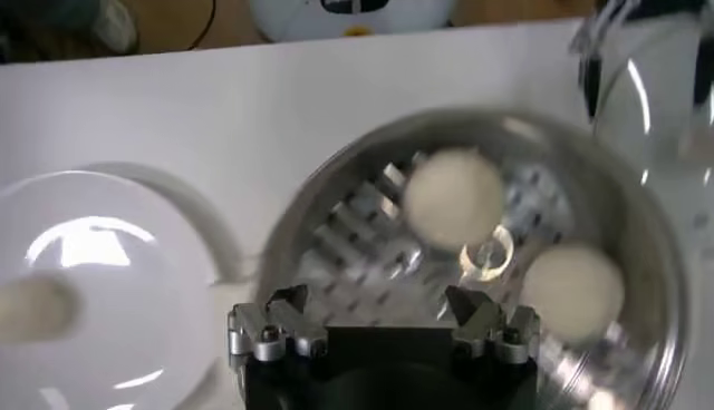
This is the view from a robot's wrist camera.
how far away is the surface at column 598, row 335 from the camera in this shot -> Its depth is about 28.9 centimeters.
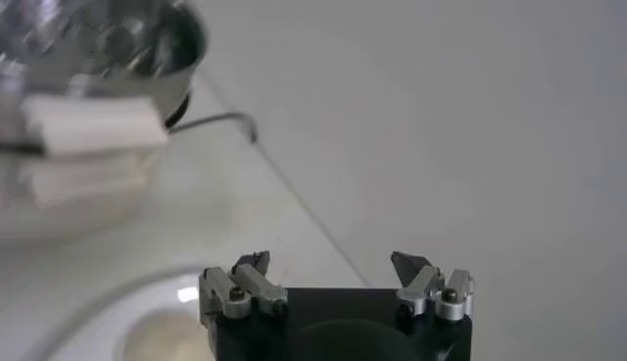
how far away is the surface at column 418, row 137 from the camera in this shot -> Its depth is about 44.7 centimeters.
